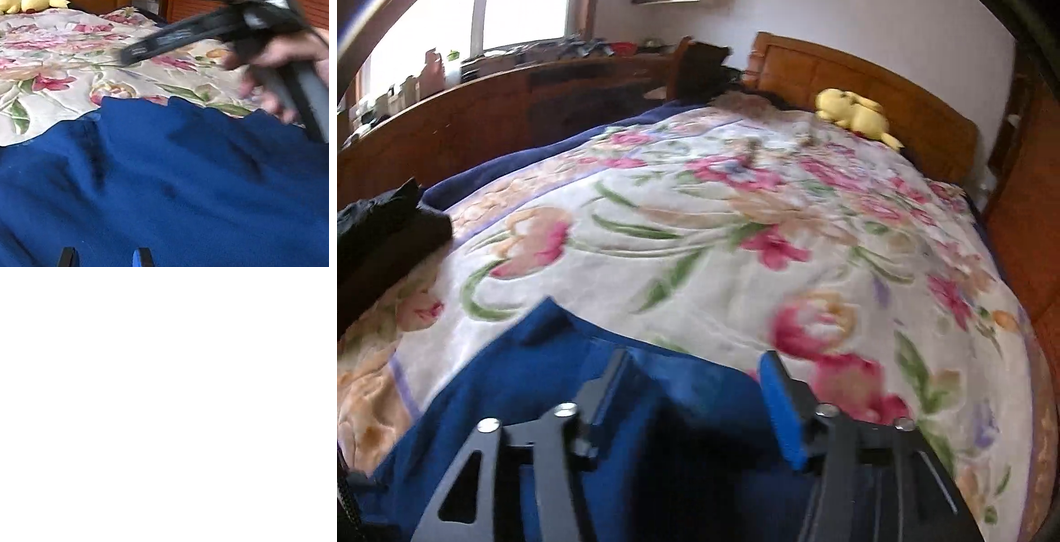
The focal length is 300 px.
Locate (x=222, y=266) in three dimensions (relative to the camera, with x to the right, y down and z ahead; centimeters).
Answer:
(3.9, 8.1, 16.9)

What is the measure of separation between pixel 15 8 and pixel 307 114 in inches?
61.18

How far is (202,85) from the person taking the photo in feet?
2.174

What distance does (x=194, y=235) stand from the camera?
19.0cm

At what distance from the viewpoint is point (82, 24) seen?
50.49 inches

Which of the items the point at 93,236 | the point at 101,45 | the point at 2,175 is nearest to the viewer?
the point at 93,236

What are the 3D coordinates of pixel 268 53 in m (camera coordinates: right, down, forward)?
(0.072, -0.056, 0.188)

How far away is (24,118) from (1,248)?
27.2 centimetres

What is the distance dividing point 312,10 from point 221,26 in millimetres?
960

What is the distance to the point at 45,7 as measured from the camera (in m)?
1.410

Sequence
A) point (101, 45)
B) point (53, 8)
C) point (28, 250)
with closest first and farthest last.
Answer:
point (28, 250), point (101, 45), point (53, 8)

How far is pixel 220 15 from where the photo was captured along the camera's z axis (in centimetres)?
19.3

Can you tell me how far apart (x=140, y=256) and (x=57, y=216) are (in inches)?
4.28

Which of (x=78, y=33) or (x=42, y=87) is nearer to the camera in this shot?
(x=42, y=87)

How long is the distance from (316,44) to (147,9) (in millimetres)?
2071

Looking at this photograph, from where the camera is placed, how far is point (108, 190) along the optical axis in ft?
0.740

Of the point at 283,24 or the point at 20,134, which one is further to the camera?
the point at 20,134

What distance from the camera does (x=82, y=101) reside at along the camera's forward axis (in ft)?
1.542

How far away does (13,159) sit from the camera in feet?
0.827

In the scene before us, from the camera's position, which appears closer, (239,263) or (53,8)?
(239,263)

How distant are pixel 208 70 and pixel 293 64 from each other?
2.032 ft

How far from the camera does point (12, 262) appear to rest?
0.142 m

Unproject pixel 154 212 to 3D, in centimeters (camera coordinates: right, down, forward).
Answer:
(-0.7, 5.7, 20.7)
